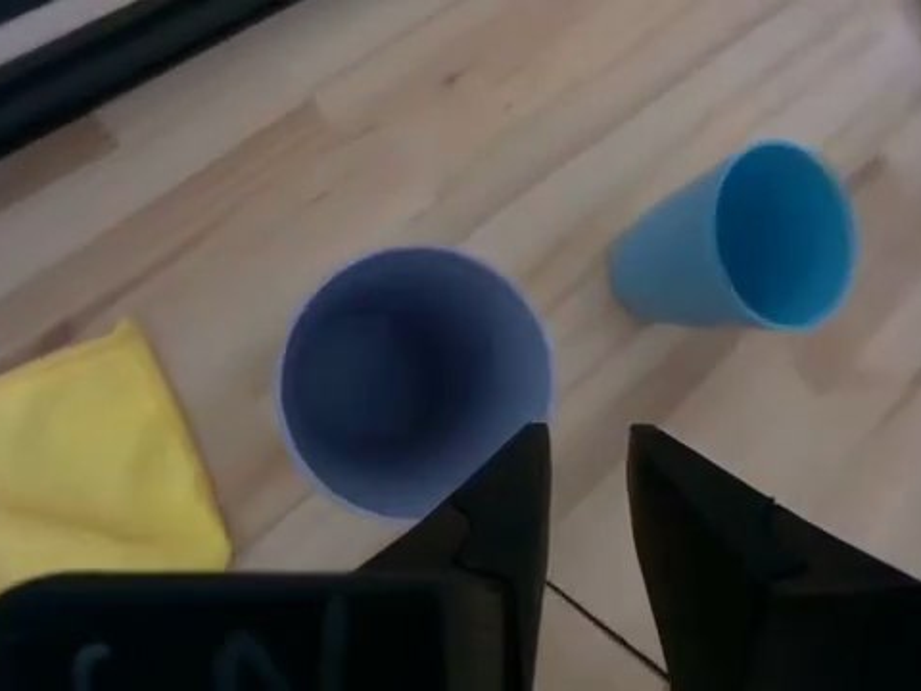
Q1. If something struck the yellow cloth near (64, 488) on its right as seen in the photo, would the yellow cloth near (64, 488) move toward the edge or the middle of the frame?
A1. The edge.

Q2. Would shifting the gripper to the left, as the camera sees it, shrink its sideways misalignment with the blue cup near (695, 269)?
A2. No.

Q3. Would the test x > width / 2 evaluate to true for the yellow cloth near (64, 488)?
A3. No.

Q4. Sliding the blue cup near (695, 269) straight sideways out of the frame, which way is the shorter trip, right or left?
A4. Right.

